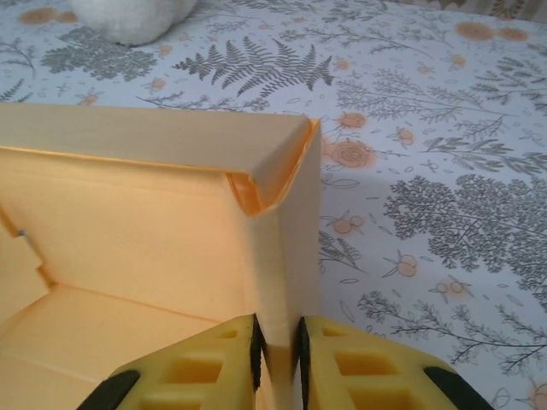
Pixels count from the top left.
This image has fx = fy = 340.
Lateral offset direction of the white plush toy relative to the TCP: left or right?
Answer: Left.
Sideways adjustment for the paper box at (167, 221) (inches)?
Answer: Left 1.7 inches.
What distance is the white plush toy from the camera at (inches)?
Answer: 12.3 inches.
Tell me how much farther the gripper must advance to line up with the paper box. In inches, please.
Answer: 1.9 inches.
